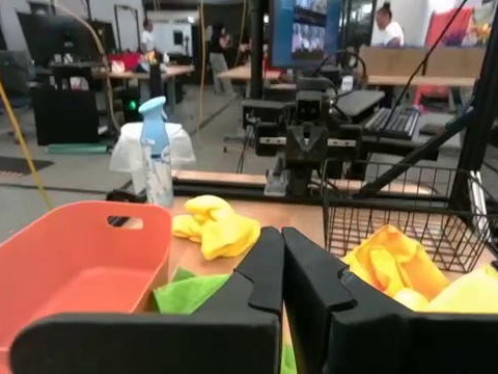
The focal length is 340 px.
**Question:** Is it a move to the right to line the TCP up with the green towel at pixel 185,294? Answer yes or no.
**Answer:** No

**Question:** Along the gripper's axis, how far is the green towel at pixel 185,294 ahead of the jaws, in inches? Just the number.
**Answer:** 10.5

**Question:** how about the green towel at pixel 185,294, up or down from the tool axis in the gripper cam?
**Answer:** down

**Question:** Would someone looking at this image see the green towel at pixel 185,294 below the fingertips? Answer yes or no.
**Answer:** Yes

